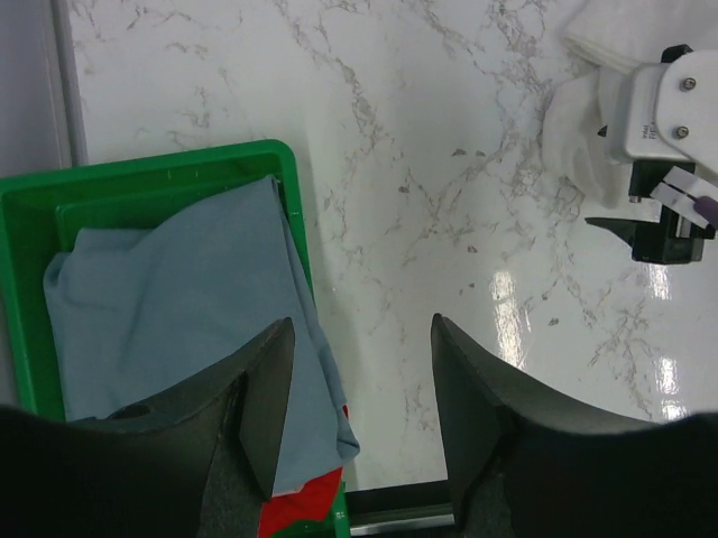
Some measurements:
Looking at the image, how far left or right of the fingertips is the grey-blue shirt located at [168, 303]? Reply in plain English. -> The side-to-side move that centers the gripper on the grey-blue shirt located at [168, 303] is 5.9 inches to the left.
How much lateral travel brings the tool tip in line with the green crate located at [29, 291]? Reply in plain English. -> Measured left/right from the fingertips, the green crate located at [29, 291] sits 10.8 inches to the left.
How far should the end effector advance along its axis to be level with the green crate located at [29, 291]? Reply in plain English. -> The forward distance from the fingertips along the gripper's pointing direction to the green crate located at [29, 291] is 5.3 inches.
